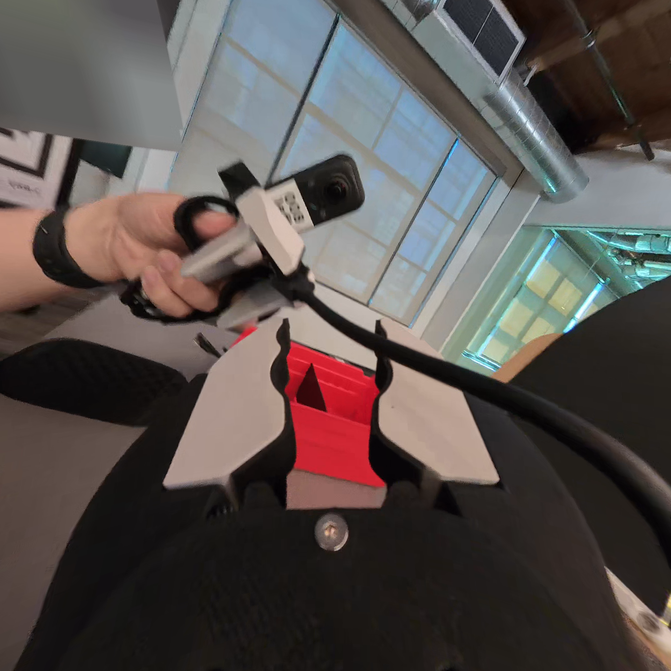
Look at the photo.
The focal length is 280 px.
- how far is the spot at [250, 217] from the spot at [104, 519] in real life
[cm] Return JSON.
- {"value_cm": 11.6}
- Tell me the distance between the camera and the spot at [34, 303]. [cm] Return JSON.
- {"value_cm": 23.8}
- between the spot at [104, 519] and the spot at [250, 217] which is further from camera
Return JSON.
- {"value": "spot at [250, 217]"}
- Of the spot at [15, 591] and the spot at [27, 339], which one is farther from the camera? Return JSON.
- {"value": "spot at [27, 339]"}
- What's the camera depth reading for the spot at [419, 233] in cm? Return JSON.
- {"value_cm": 325.9}
- 700 cm: is the spot at [447, 165] farther than that from the camera? Return JSON.
- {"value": false}
- Estimate the distance that separates the spot at [27, 339] and the spot at [15, 591]. [cm] Return JSON.
- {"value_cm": 174.6}
